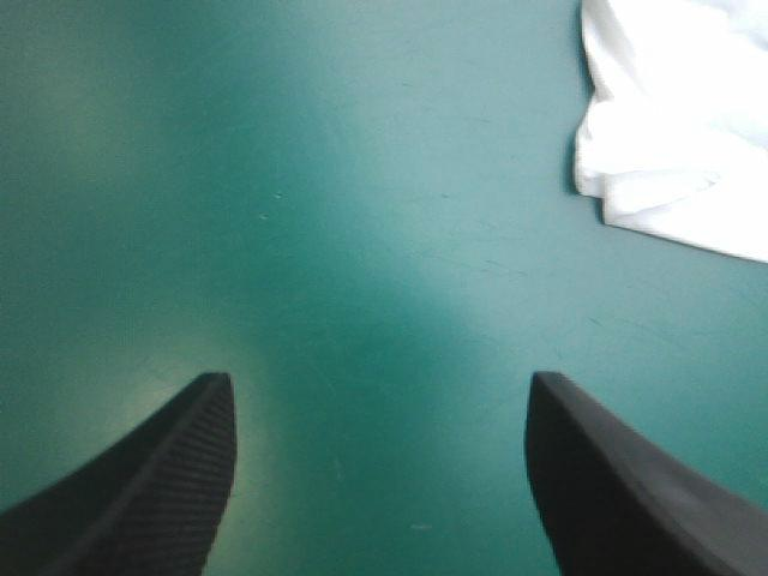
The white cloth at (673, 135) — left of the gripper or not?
nope
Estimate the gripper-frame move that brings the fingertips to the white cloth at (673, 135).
right 15.0 cm; up 2.3 cm; forward 20.4 cm
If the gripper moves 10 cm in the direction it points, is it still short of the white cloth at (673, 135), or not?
yep
